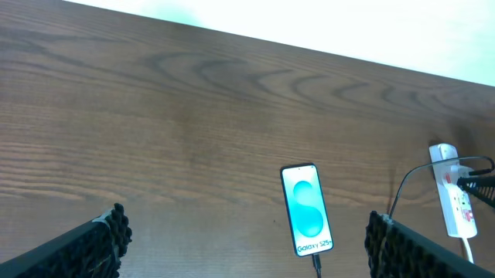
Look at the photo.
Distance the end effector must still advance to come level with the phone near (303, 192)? Around 30.9 cm
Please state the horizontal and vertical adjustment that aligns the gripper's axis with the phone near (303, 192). 10.1 cm to the right, 22.5 cm down
